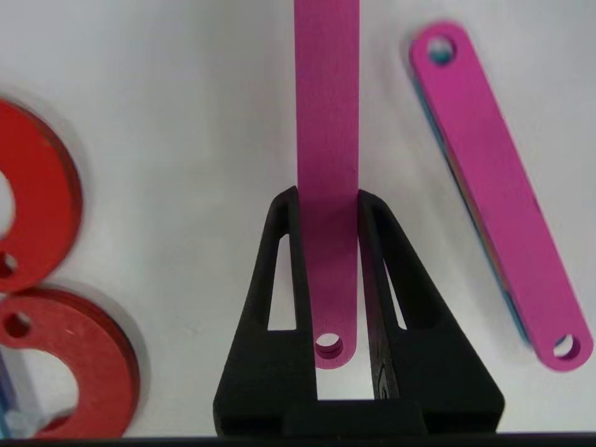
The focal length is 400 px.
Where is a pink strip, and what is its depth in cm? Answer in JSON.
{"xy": [326, 17], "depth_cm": 10.4}
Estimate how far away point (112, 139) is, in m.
0.142
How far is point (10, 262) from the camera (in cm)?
14.7
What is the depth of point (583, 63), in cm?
14.0
